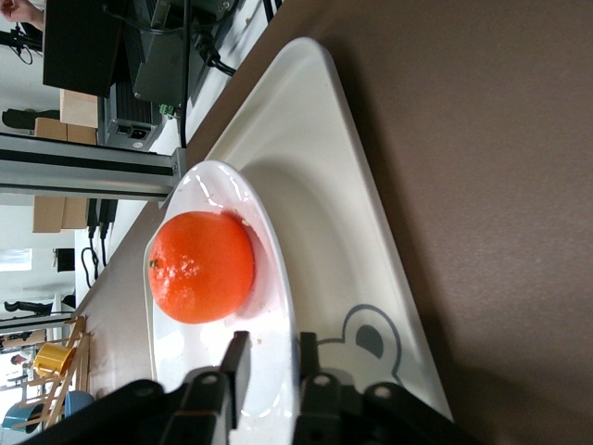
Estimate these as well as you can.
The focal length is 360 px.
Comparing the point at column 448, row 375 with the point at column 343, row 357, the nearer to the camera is the point at column 448, row 375.
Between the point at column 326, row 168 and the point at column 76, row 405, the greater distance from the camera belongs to the point at column 76, row 405.
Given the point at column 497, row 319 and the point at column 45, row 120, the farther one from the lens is the point at column 45, row 120.
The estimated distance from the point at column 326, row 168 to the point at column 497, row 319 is 11.0 cm.
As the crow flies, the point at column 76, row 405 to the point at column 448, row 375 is 90.6 cm.
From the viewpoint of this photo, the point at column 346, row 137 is 17.6 cm away.
